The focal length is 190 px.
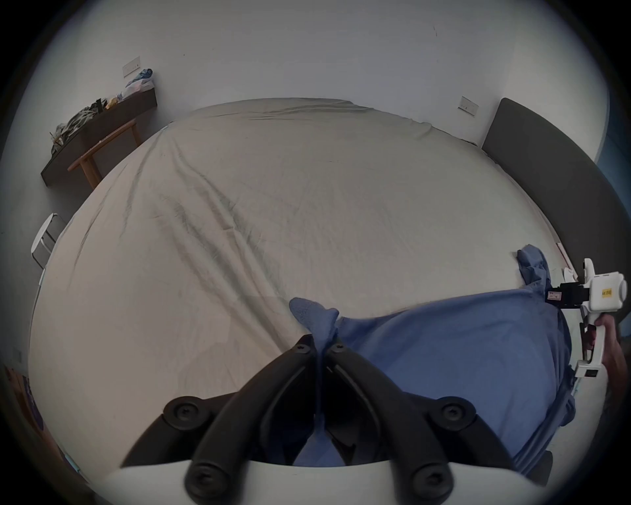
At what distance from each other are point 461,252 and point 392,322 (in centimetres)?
18.6

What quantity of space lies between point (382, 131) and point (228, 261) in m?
0.648

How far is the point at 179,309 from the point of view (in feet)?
0.503

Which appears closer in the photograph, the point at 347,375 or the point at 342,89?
the point at 347,375

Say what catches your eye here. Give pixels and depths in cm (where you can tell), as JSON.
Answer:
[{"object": "dark cluttered side table", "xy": [99, 130]}, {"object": "shirt", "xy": [444, 358], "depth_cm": 13.9}]

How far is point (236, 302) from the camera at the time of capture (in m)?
0.167

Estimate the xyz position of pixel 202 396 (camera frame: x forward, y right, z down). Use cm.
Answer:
(11.1, -9.8, 12.4)

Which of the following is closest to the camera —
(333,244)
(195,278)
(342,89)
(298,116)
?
(195,278)

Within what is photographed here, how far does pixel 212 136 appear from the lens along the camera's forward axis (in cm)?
41.9

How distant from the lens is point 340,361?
0.244 feet

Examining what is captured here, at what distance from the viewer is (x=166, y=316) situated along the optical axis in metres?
0.146

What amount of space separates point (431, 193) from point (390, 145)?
0.230 meters

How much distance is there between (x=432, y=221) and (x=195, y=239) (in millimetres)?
349

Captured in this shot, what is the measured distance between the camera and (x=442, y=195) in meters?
0.325

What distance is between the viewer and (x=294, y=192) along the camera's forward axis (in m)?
0.272

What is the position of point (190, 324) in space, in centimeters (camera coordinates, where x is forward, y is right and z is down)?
(14.6, -12.2, 7.0)

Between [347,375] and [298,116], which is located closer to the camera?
[347,375]

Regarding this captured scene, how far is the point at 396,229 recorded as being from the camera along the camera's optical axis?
245 millimetres
